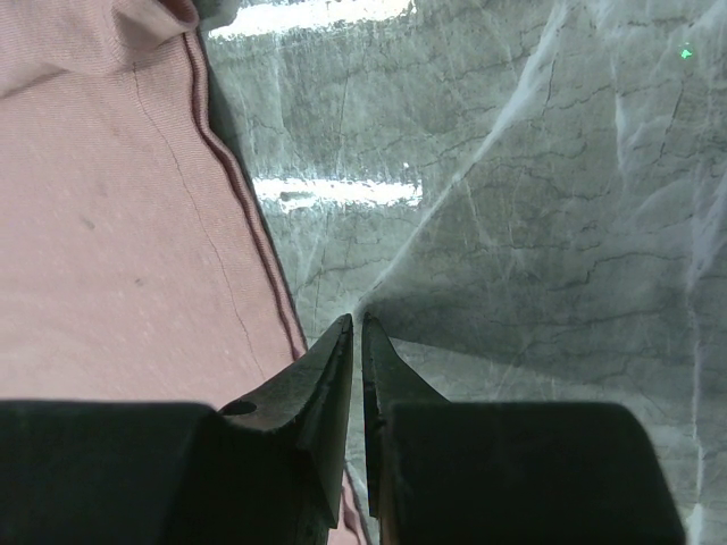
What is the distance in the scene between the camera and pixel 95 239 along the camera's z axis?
191 millimetres

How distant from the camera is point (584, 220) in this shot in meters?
0.108

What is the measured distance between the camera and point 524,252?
0.118 meters

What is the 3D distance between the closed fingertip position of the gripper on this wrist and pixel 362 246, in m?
0.028

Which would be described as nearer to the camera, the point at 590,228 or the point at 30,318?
the point at 590,228

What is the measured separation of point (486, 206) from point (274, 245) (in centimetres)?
7.4

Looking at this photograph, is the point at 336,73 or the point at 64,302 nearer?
the point at 336,73

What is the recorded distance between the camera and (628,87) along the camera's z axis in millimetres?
91

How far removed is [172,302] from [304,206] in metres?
0.090

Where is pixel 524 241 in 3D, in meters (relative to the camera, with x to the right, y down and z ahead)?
(0.040, -0.008, 0.117)

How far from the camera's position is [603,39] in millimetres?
89

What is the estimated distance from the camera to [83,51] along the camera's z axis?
4.95 inches

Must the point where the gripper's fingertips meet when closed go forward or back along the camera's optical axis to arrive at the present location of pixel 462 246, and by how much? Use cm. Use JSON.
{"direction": "back", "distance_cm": 2.5}

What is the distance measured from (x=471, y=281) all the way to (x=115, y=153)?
132mm

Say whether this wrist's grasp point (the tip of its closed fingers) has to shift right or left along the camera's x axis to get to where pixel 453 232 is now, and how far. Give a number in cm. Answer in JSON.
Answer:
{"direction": "right", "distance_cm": 2.8}

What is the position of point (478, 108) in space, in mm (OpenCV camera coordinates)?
(25, -38, 105)

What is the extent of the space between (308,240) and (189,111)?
5.3 centimetres

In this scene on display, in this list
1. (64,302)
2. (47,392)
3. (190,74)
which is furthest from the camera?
(47,392)

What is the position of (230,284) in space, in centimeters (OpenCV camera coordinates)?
(-5.4, 0.5, 16.9)

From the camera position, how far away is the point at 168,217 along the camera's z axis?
0.164m

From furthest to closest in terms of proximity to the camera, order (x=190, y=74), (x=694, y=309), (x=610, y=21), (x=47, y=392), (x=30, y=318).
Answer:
(x=47, y=392), (x=30, y=318), (x=190, y=74), (x=694, y=309), (x=610, y=21)

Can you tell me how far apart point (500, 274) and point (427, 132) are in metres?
0.043

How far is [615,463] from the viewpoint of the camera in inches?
1.22

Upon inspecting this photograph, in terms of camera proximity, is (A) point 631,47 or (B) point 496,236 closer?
(A) point 631,47

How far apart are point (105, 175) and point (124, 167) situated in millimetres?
13

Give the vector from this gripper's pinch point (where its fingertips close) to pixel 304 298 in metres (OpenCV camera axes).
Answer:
(-0.019, -0.009, 0.010)

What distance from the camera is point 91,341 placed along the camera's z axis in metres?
0.241
